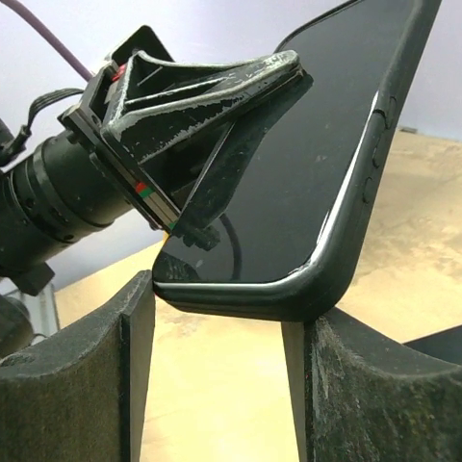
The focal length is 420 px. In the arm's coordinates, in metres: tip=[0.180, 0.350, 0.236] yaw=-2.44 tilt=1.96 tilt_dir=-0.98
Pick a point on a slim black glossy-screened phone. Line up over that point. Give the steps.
Slim black glossy-screened phone: at (294, 168)
Going straight down, the gripper lands: below the image
Offset right in the image ~ 0.032 m
Offset up in the image ~ -0.005 m (as if seen from straight overhead; perspective puts the point's pixel above the landing spot)
Image right, in the arm's axes = (cos(yaw), sin(yaw)) = (cos(-2.44), sin(-2.44)) = (-0.764, -0.645)
Image up, in the arm's axes = (-sin(yaw), cos(yaw)) = (0.645, -0.764)
Move = offset right * image right + offset up * image up = 0.032 * (-0.764, -0.645) + (-0.005) * (0.645, -0.764) = (-0.028, -0.017) m
Target = tip + move = (0.180, 0.350) + (-0.028, -0.017) = (0.152, 0.333) m
Length of the move = sqrt((-0.028)**2 + (-0.017)**2) = 0.033 m
Lined up before moving (within 0.02 m)? 0.033 >= 0.02, so no
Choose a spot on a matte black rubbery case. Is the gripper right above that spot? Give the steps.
Matte black rubbery case: at (377, 144)
Going straight down, the gripper lands: below the image
Offset right in the image ~ 0.055 m
Offset up in the image ~ -0.014 m (as if seen from straight overhead; perspective puts the point's pixel above the landing spot)
Image right, in the arm's axes = (cos(yaw), sin(yaw)) = (cos(-2.44), sin(-2.44)) = (-0.764, -0.645)
Image up, in the arm's axes = (-sin(yaw), cos(yaw)) = (0.645, -0.764)
Move = offset right * image right + offset up * image up = 0.055 * (-0.764, -0.645) + (-0.014) * (0.645, -0.764) = (-0.051, -0.025) m
Target = tip + move = (0.180, 0.350) + (-0.051, -0.025) = (0.129, 0.325) m
Length of the move = sqrt((-0.051)**2 + (-0.025)**2) = 0.057 m
Lined up (within 0.02 m)? 0.057 >= 0.02, so no
